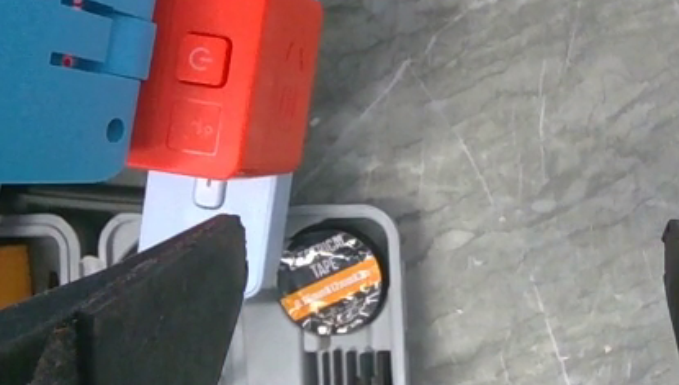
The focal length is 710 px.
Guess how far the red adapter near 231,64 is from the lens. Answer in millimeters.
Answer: 186 millimeters
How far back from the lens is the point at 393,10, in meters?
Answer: 0.293 meters
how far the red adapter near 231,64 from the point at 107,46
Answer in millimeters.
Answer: 29 millimeters
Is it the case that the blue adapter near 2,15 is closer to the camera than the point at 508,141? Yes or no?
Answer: yes
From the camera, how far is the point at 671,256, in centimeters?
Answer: 13.3 centimeters
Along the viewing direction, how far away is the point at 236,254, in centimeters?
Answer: 15.4 centimeters
